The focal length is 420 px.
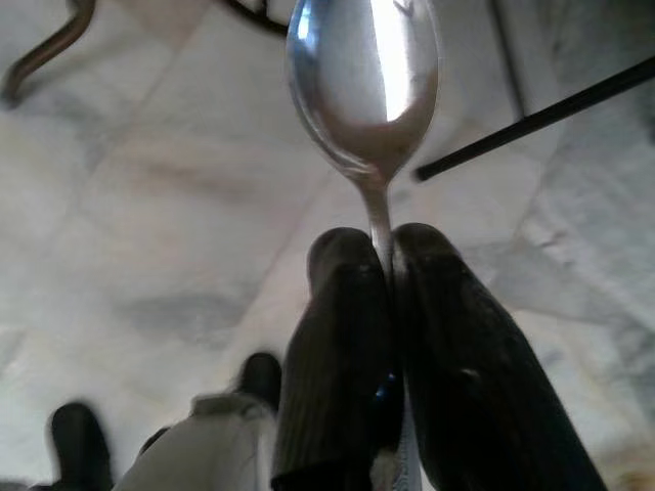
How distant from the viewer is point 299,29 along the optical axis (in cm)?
9.9

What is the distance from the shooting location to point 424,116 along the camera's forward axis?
0.107 m

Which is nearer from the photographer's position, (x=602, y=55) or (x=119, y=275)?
(x=119, y=275)

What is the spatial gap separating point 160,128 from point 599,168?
78.5 centimetres

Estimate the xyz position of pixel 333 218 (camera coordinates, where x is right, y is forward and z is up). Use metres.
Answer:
(0.012, 0.662, 0.036)

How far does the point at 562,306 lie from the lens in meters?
0.705

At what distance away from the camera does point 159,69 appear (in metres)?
0.668

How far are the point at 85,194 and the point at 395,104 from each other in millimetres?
675

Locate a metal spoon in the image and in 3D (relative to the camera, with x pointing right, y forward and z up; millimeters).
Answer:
(365, 77), at (10, 104, 41)

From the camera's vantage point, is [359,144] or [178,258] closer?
[359,144]

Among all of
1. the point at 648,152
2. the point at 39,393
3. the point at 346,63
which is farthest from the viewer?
the point at 648,152

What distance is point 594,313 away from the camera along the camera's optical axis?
71.0 centimetres

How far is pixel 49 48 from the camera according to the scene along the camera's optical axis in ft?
1.779

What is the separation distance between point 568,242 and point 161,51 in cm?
76.5

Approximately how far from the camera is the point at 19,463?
61.6 centimetres

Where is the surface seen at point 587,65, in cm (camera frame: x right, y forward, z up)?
(54.6, 85.0, 36.4)

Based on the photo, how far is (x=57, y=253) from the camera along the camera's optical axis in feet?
2.099

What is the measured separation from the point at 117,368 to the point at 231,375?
17.5cm
